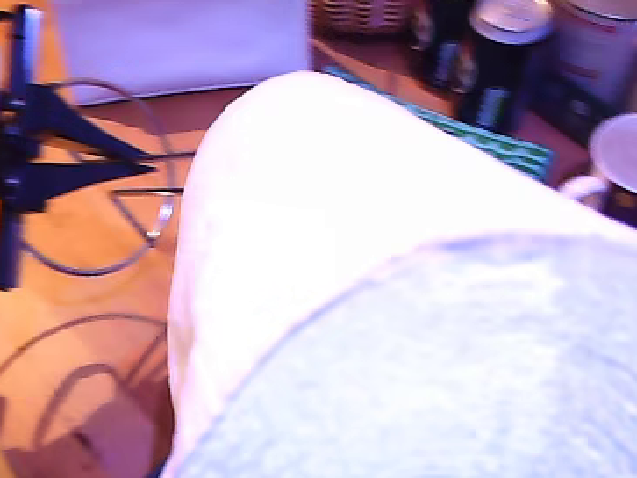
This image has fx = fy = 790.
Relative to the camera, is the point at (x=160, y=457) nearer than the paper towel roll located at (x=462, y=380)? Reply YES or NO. NO
